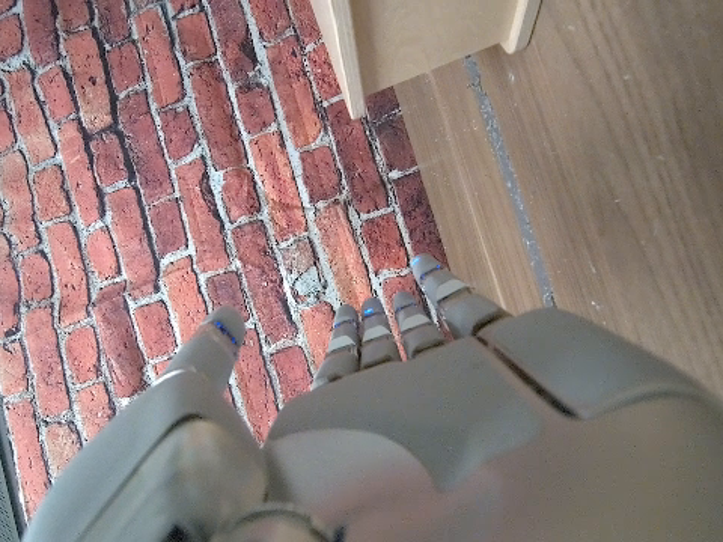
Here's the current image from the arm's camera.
the spot at (235,38)/the box @ (433,36) closer to camera:
box @ (433,36)
the spot at (390,213) z-depth (meters):
0.552
real distance the box @ (433,36) to the spot at (368,241) (meters):
0.361
the spot at (665,240) z distance from camera (meters):
0.167
the spot at (235,38) / the spot at (603,313) distance (meters):
0.658
measured depth of the spot at (603,313) (meters):
0.224
